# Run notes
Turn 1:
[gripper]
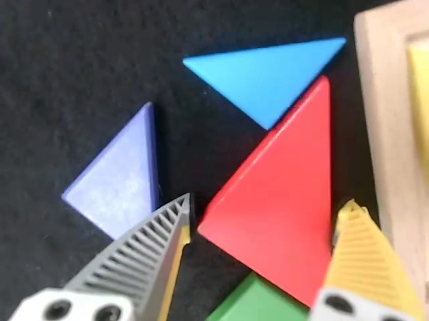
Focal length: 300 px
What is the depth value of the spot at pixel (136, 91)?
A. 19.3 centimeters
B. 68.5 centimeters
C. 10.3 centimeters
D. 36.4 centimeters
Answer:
C.
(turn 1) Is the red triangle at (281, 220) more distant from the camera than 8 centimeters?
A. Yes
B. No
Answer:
A.
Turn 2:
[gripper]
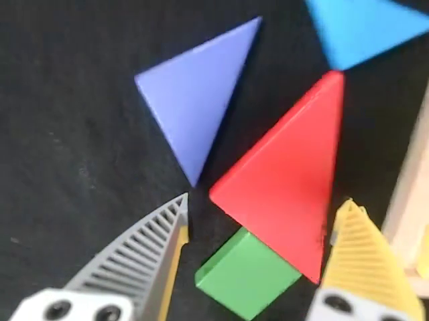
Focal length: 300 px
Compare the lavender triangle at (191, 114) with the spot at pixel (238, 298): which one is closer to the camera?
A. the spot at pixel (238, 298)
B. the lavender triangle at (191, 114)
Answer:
B.
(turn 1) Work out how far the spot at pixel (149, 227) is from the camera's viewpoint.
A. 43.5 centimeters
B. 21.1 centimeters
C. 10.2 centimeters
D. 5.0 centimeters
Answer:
C.
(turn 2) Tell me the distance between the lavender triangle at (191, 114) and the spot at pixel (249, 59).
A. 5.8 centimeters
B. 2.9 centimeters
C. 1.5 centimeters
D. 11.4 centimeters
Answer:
B.
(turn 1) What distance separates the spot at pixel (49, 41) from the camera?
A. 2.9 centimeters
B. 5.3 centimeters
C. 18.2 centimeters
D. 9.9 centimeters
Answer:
D.
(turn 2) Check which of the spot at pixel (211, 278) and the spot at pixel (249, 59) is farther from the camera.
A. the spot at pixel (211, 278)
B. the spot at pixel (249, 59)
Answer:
A.
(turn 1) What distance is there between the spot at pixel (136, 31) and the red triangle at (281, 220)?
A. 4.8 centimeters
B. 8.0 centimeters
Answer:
B.
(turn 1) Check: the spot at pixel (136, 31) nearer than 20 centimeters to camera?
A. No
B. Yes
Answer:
B.
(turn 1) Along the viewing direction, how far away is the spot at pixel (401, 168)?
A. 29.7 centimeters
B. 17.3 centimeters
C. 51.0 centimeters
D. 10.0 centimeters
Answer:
D.
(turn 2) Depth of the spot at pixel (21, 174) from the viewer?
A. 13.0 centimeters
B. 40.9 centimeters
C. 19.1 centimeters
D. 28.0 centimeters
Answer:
A.
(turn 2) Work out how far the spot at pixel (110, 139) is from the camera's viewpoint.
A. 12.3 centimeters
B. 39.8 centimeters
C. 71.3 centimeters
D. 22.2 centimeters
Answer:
A.
